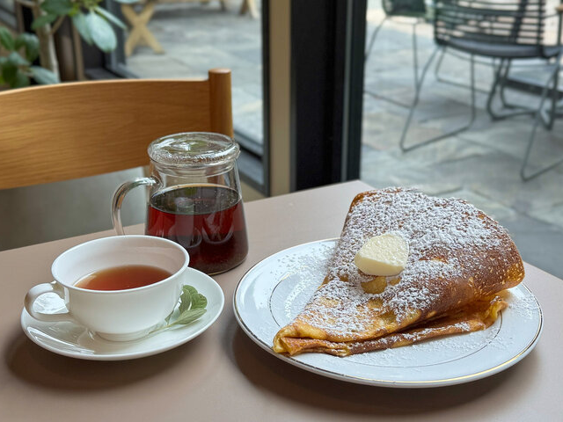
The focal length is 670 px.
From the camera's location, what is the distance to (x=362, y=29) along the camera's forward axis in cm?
183

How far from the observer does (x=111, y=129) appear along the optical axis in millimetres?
1111

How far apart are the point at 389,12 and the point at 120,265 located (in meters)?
1.36

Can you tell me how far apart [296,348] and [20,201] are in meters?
1.36

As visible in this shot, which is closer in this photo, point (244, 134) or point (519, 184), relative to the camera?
point (519, 184)

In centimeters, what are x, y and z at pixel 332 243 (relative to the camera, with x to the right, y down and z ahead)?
(6, 4, 79)

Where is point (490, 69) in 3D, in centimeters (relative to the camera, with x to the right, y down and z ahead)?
(51, -34, 162)

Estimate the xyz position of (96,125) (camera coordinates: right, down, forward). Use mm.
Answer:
(-305, -141, 1101)

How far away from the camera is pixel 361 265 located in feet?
2.10

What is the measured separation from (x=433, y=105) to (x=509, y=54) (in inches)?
11.7

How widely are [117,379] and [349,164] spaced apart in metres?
1.48

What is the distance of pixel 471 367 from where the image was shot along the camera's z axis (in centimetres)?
55

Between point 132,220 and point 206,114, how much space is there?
27.5 inches

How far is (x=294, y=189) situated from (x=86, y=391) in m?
1.46

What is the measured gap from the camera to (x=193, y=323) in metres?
0.63

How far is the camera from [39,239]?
1.75m

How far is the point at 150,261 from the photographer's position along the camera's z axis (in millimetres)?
661

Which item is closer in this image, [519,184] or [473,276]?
[473,276]

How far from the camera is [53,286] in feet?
1.97

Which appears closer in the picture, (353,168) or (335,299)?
(335,299)

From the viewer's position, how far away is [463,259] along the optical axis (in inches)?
24.8

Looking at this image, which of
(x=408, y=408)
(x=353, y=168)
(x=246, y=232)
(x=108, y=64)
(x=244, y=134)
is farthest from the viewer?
(x=108, y=64)

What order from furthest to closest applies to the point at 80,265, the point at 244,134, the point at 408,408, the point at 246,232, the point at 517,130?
1. the point at 244,134
2. the point at 517,130
3. the point at 246,232
4. the point at 80,265
5. the point at 408,408
